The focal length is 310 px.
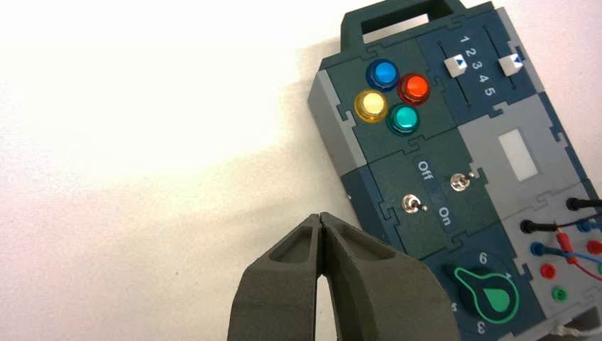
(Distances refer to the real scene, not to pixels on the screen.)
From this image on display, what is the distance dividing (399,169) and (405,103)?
64 millimetres

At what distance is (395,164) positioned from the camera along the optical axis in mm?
289

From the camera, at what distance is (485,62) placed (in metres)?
0.313

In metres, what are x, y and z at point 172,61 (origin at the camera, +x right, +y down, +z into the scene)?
(-0.154, -0.133, 0.369)

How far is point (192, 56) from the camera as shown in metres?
0.373

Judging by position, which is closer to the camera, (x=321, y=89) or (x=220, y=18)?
(x=321, y=89)

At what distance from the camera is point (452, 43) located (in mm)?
310

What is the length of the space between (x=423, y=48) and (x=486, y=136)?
10.8cm

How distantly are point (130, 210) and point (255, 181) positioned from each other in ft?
0.470

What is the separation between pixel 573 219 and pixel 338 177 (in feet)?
0.786

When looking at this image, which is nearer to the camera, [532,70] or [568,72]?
[532,70]

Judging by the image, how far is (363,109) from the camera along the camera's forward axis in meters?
0.285

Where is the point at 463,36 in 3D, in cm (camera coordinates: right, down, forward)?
(16.8, -13.9, 31.2)

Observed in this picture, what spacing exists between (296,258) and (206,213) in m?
0.283

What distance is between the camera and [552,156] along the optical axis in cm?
30.9

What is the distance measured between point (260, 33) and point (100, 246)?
0.312 metres

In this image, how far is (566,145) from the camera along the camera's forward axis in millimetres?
312

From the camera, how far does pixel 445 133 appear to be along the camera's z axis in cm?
29.9

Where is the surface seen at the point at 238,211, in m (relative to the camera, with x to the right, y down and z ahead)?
(-0.072, 0.046, 0.356)

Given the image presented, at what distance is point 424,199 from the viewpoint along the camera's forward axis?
28.8 centimetres
